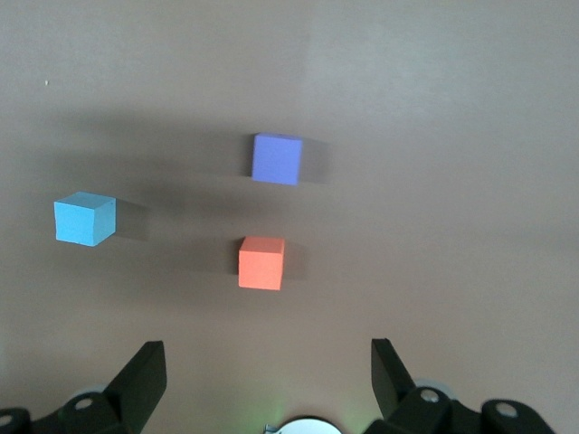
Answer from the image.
**What's the distance to the surface at (325, 55) from the camera position? I need it in millimeters.**
472 mm

**quick q: the surface at (463, 316) farther from cam than the surface at (425, 120)? (yes/no)**
Yes

**Which sits further from the lens, the surface at (23, 364) or the surface at (369, 233)?**
The surface at (23, 364)

**How far does the surface at (425, 120) sit from the surface at (369, 233)? I need it in millimeters.**
185 mm

**The surface at (23, 364) is how far from the surface at (308, 109)? I need it in millimeters.**
732 mm

